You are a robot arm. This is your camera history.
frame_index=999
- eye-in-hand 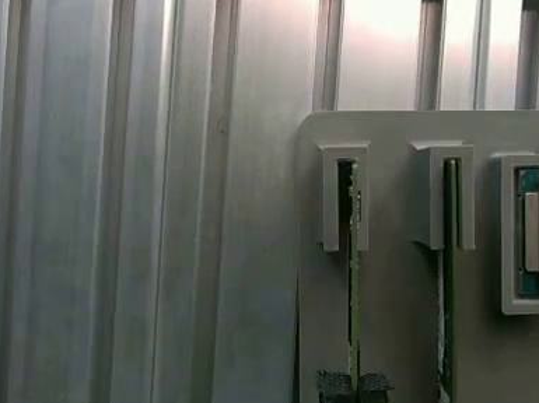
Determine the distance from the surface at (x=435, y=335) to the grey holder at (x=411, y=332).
1.0 centimeters

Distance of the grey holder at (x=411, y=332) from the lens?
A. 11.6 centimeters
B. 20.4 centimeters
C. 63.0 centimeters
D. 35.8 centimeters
B.

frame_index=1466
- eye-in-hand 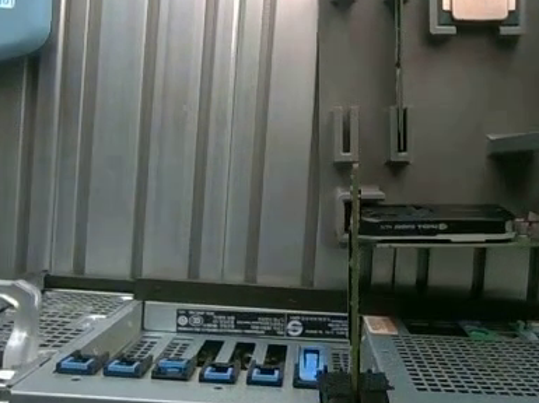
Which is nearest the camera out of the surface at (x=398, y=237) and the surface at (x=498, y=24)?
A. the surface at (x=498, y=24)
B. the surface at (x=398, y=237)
B.

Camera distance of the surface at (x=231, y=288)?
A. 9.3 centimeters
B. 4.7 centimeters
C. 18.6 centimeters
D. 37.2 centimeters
D.

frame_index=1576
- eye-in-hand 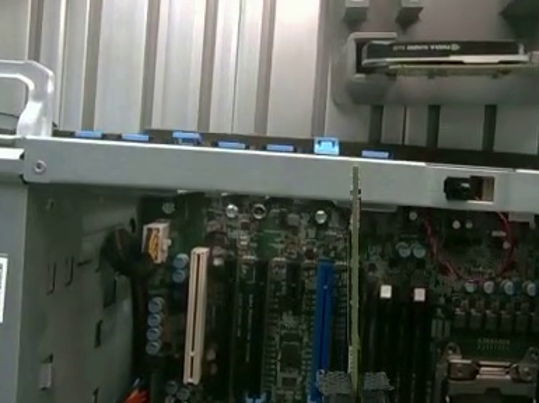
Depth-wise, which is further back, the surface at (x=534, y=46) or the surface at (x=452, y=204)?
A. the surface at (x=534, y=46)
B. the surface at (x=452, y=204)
A.

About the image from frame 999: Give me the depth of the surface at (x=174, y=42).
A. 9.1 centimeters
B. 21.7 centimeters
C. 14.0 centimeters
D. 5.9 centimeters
B.

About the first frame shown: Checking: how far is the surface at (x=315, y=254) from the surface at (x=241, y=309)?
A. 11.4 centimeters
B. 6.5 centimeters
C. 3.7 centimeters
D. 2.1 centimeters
C.

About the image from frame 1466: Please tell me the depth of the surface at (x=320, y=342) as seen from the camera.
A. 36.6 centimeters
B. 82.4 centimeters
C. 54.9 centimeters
A.

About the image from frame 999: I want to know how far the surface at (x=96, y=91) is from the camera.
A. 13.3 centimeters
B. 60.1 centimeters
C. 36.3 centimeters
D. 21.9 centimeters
D.

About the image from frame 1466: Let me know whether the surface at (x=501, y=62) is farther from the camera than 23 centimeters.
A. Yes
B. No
A.

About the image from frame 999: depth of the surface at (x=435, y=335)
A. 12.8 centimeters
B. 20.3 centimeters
B.

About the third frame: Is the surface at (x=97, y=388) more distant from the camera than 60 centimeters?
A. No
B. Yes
A.

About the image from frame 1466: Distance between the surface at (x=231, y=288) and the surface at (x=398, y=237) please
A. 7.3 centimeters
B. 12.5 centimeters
B.

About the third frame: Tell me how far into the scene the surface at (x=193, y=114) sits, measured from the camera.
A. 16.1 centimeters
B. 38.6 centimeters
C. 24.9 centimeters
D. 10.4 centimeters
B.

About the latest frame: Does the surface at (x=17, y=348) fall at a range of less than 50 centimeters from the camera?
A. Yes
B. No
A.

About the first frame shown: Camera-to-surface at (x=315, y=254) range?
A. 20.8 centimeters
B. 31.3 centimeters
A.

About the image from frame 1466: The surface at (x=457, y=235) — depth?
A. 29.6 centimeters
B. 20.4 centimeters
A.

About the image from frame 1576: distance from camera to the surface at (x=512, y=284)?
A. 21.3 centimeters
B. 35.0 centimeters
B.

